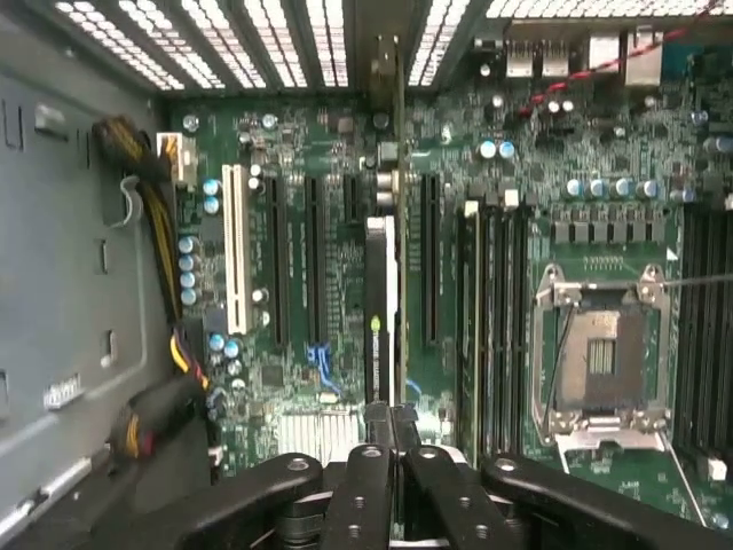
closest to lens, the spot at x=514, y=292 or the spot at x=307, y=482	the spot at x=307, y=482
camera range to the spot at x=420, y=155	24.0 centimetres
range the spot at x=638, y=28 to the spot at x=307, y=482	23.9 centimetres
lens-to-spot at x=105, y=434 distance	18.4 centimetres
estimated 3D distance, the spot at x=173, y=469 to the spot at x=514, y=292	18.7 centimetres
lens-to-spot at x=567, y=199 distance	24.2 centimetres
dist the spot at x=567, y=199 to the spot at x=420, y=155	8.3 centimetres
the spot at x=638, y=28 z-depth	20.6 centimetres
